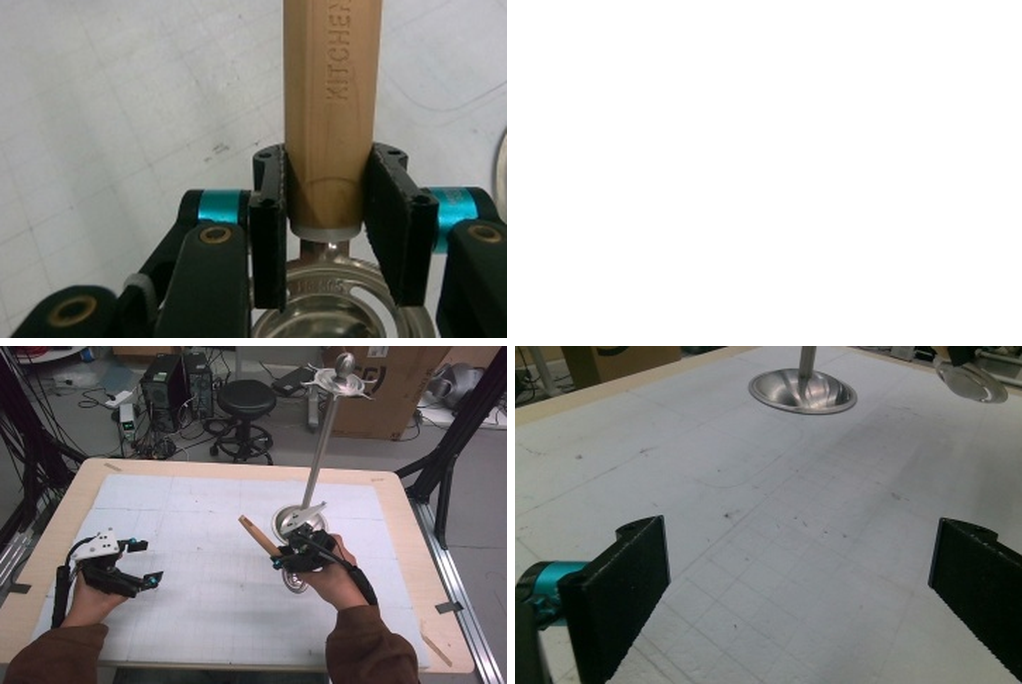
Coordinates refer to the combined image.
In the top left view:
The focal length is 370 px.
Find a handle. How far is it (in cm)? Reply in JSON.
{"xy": [333, 85], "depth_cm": 9.0}
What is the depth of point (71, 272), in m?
0.193
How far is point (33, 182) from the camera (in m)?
0.211
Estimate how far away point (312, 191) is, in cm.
9.9
